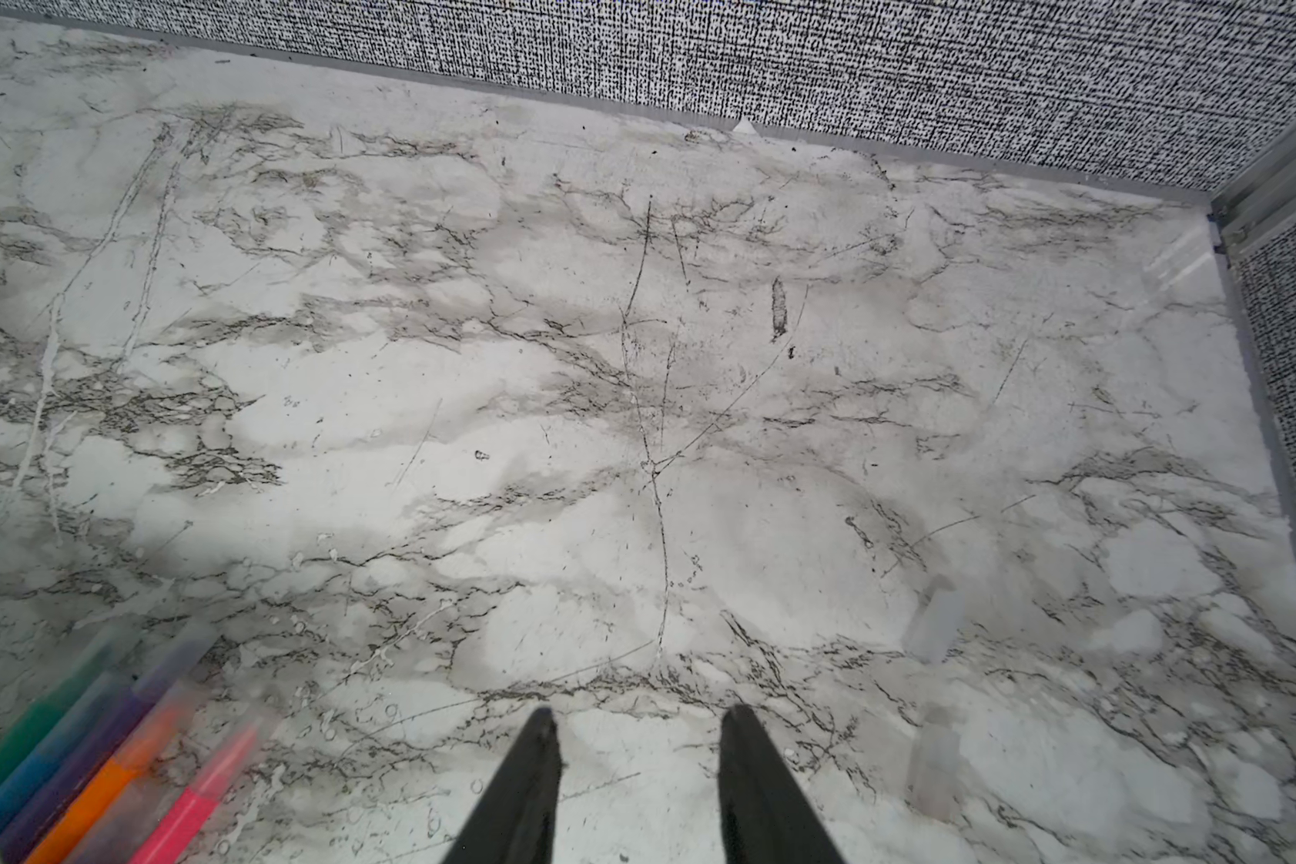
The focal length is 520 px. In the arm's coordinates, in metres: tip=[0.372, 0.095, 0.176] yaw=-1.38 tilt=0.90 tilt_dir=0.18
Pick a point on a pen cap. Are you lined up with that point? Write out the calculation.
Pen cap: at (167, 720)
Going straight down, the gripper lands at: (642, 722)
Offset right in the picture ≈ -0.215 m
Offset up in the picture ≈ 0.000 m
Picture right, in the arm's axes = (cos(yaw), sin(yaw)) = (cos(-1.38), sin(-1.38)) = (0.190, -0.982)
Picture up, in the arm's axes = (-sin(yaw), cos(yaw)) = (0.982, 0.190)
Move = offset right × picture right + offset up × picture up = -0.215 × (0.190, -0.982) + 0.000 × (0.982, 0.190) = (-0.041, 0.211) m
New position = tip + move = (0.372, 0.095) + (-0.041, 0.211) = (0.331, 0.306) m
Length of the move = √((-0.041)² + 0.211²) = 0.215 m
Lined up (within 0.02 m)? 0.215 ≥ 0.02, so no
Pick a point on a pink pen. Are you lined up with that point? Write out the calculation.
Pink pen: at (157, 855)
Going straight down, the gripper lands at: (642, 722)
Offset right in the picture ≈ -0.206 m
Offset up in the picture ≈ -0.049 m
Picture right, in the arm's axes = (cos(yaw), sin(yaw)) = (cos(-1.38), sin(-1.38)) = (0.190, -0.982)
Picture up, in the arm's axes = (-sin(yaw), cos(yaw)) = (0.982, 0.190)
Move = offset right × picture right + offset up × picture up = -0.206 × (0.190, -0.982) + (-0.049) × (0.982, 0.190) = (-0.087, 0.193) m
New position = tip + move = (0.372, 0.095) + (-0.087, 0.193) = (0.285, 0.288) m
Length of the move = √((-0.087)² + 0.193²) = 0.212 m
Lined up (within 0.02 m)? 0.212 ≥ 0.02, so no
